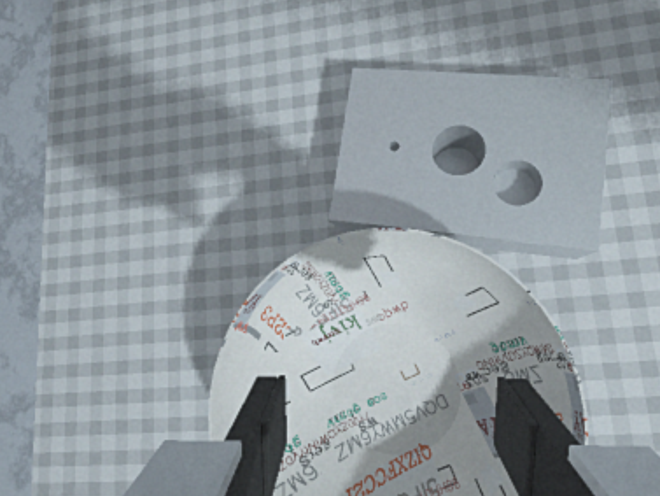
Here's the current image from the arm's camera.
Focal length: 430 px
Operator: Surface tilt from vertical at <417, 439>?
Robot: 90 deg.
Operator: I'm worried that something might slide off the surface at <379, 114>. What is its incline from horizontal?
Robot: 0 deg.
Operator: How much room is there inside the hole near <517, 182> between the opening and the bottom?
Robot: 0.015 m.
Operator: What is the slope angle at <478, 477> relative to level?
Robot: 48 deg.
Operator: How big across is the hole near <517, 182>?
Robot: 0.026 m.
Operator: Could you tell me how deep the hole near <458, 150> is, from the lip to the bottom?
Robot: 0.035 m.
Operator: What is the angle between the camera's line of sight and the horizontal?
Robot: 75 deg.
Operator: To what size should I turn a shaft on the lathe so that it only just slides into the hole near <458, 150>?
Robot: 0.030 m.
